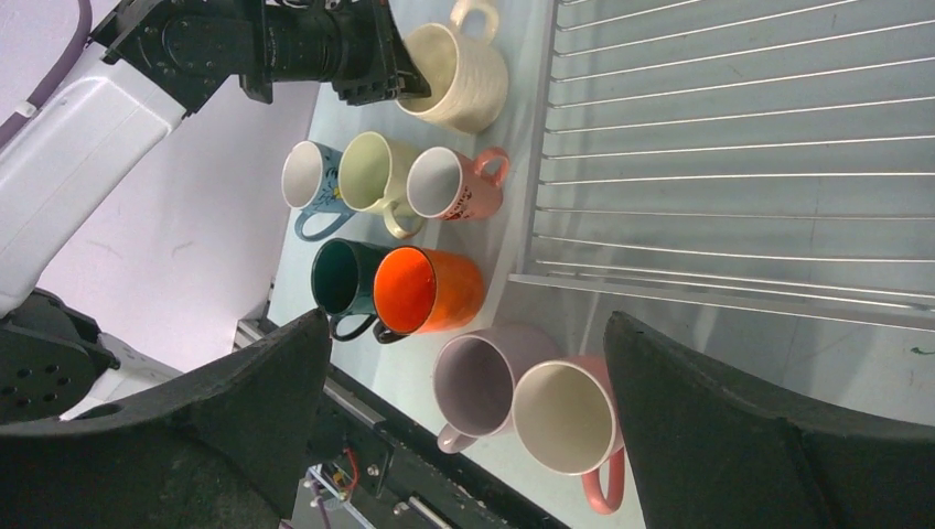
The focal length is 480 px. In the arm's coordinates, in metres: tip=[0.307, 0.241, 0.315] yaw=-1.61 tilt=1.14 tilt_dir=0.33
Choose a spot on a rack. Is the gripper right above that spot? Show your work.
Rack: at (731, 190)
Spot straight below the gripper: (695, 319)
Offset right in the picture ~ 0.033 m
Offset up in the picture ~ 0.102 m
Picture right, in the arm's axes = (cos(yaw), sin(yaw)) = (cos(-1.61), sin(-1.61)) = (-0.039, -0.999)
Picture up, in the arm's axes = (-sin(yaw), cos(yaw)) = (0.999, -0.039)
Move = offset right * picture right + offset up * picture up = 0.033 * (-0.039, -0.999) + 0.102 * (0.999, -0.039) = (0.101, -0.037) m
Target = tip + move = (0.307, 0.241) + (0.101, -0.037) = (0.408, 0.204) m
Length of the move = sqrt(0.101**2 + (-0.037)**2) = 0.108 m
Lined up (within 0.02 m)? 0.108 >= 0.02, so no
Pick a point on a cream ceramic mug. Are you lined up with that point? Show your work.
Cream ceramic mug: at (462, 66)
Spot straight below the gripper: (695, 319)
Offset right in the picture ~ -0.176 m
Offset up in the picture ~ 0.241 m
Picture right, in the arm's axes = (cos(yaw), sin(yaw)) = (cos(-1.61), sin(-1.61)) = (-0.039, -0.999)
Picture up, in the arm's axes = (-sin(yaw), cos(yaw)) = (0.999, -0.039)
Move = offset right * picture right + offset up * picture up = -0.176 * (-0.039, -0.999) + 0.241 * (0.999, -0.039) = (0.248, 0.166) m
Target = tip + move = (0.307, 0.241) + (0.248, 0.166) = (0.555, 0.407) m
Length of the move = sqrt(0.248**2 + 0.166**2) = 0.298 m
Lined up (within 0.02 m)? 0.298 >= 0.02, so no
